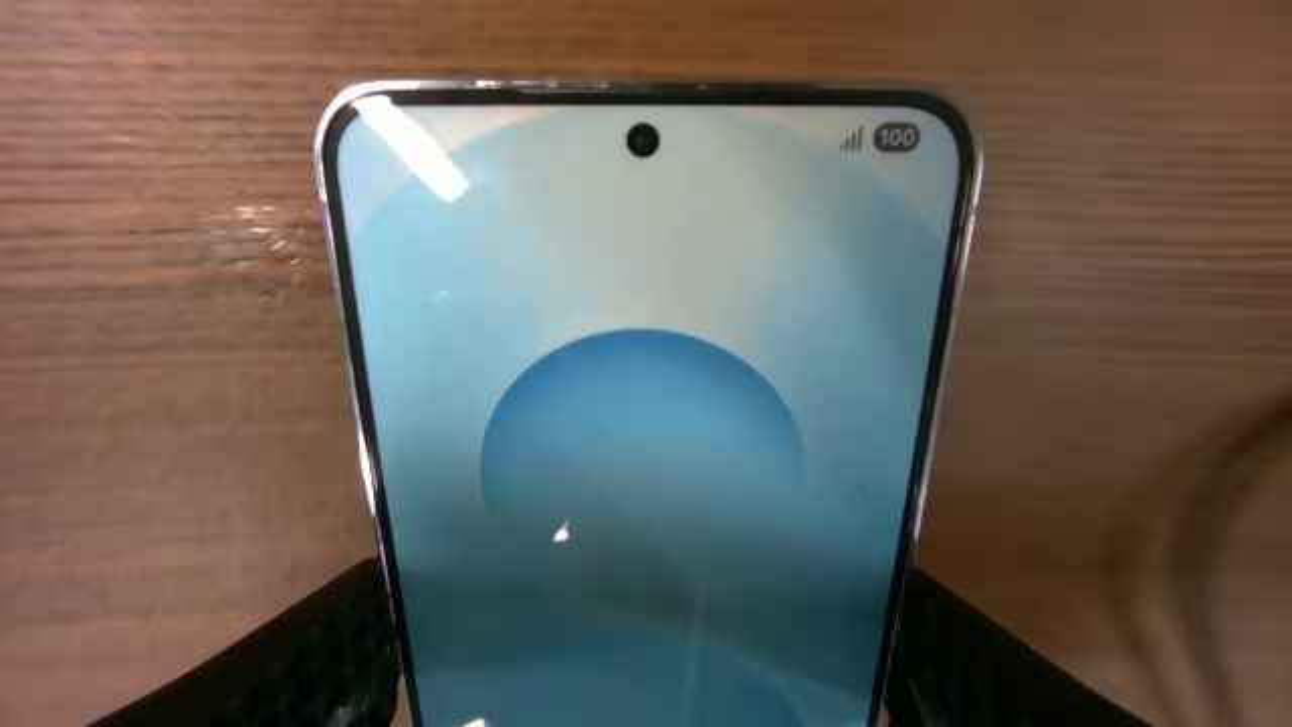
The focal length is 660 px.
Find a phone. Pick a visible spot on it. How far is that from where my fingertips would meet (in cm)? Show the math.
Where the fingertips would meet: at (640, 597), depth ≈ 9.5 cm
Phone: at (649, 261), depth ≈ 7.8 cm
Forward = object depth - fingertip depth = 7.8 - 9.5 = -1.7 cm
Right of the fingertips ≈ 0.1 cm
Down from the fingertips ≈ -4.6 cm
Straight-line distance = √(forward² + right² + down²) = √((-1.7)² + 0.1² + (-4.6)²) = 4.9 cm
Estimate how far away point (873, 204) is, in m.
0.075
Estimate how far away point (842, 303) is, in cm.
7.8
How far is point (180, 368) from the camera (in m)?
0.129
